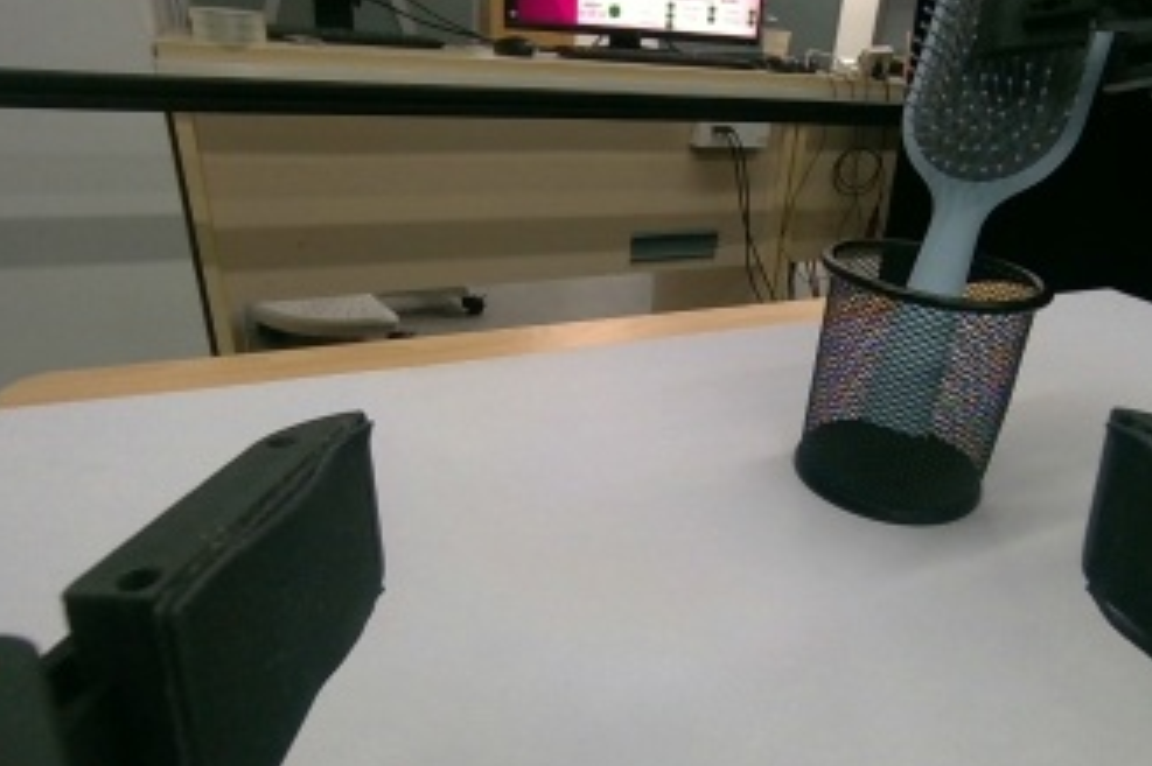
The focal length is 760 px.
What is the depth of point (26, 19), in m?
1.002
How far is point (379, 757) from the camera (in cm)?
19.7
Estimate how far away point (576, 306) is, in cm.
231.4
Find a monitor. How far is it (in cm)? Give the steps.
Position in the image: (660, 12)
Edges: (505, 12), (761, 12)
Size in pixels = 761 − 505 = 256 px
True size ≈ 59.3 cm
Distance = focal length × true size ÷ size in pixels = 760 × 59.3 ÷ 256 = 176.0 cm
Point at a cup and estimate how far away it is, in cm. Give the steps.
Position in the image: (919, 351)
Edges: (819, 365), (1007, 404)
Size in pixels = √((1007 − 819)² + (404 − 365)²) = 192 px
True size ≈ 7.5 cm
Distance = focal length × true size ÷ size in pixels = 760 × 7.5 ÷ 192 = 29.7 cm
